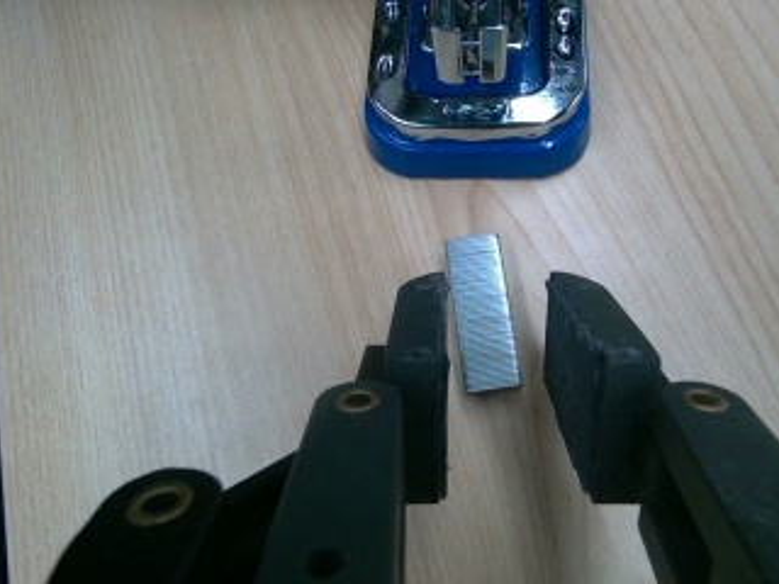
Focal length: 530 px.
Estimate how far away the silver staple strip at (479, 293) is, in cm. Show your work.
Actual size ~ 3.5 cm
Edges: (471, 236), (493, 388)
Size in the image = sqrt((493 - 471)**2 + (388 - 236)**2) = 154 px
Depth = focal length * actual size / size in the image = 530 * 3.5 / 154 = 12.0 cm
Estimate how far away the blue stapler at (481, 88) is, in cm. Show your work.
Actual size ~ 5.3 cm
Edges: (368, 88), (587, 88)
Size in the image = 587 - 368 = 219 px
Depth = focal length * actual size / size in the image = 530 * 5.3 / 219 = 12.8 cm
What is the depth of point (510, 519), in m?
0.111
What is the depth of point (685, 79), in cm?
14.3
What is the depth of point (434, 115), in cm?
12.5
